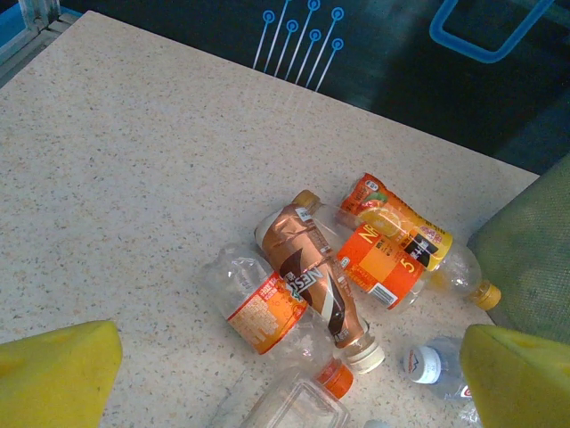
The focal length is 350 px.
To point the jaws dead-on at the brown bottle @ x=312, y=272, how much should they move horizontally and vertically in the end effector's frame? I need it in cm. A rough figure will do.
2 centimetres to the right and 11 centimetres down
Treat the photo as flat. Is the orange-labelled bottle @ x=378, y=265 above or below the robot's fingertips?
Above
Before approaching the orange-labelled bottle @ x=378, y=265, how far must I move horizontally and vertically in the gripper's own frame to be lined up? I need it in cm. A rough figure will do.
9 centimetres to the right and 13 centimetres down
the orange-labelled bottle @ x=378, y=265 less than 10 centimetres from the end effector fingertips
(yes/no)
No
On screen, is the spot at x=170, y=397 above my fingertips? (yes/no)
No
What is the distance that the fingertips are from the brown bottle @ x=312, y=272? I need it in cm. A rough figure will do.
Approximately 22 centimetres
